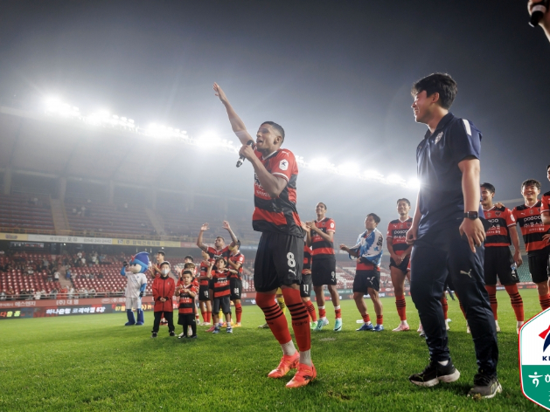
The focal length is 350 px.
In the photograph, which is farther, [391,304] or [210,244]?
[210,244]

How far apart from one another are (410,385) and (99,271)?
30.3 m

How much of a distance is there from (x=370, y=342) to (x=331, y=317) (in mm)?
7319

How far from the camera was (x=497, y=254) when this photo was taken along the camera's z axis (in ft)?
18.9

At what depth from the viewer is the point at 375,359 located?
379cm

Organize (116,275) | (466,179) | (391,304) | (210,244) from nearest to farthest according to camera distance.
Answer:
(466,179) < (391,304) < (116,275) < (210,244)

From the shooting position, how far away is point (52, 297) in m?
21.8

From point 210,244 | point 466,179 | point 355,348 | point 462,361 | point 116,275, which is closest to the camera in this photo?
point 466,179

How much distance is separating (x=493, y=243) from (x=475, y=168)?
4.24 m

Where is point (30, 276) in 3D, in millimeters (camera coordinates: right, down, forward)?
(-17487, 5034, 25560)

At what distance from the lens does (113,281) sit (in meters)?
27.6

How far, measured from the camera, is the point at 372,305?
755 inches

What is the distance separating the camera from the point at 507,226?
590cm

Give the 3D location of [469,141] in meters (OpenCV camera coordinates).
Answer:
(1.41, -0.46, 2.47)

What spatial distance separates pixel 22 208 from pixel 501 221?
3514 centimetres

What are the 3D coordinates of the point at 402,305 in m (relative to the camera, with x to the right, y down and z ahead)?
(2.60, 2.02, 7.00)

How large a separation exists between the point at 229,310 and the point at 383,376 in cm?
581

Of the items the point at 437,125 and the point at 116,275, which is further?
the point at 116,275

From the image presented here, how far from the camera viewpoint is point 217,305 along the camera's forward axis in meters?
8.27

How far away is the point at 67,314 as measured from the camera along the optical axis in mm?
20808

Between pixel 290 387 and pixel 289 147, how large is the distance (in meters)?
35.1

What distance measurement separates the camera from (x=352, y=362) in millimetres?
3622

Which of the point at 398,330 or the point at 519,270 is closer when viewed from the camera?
the point at 398,330
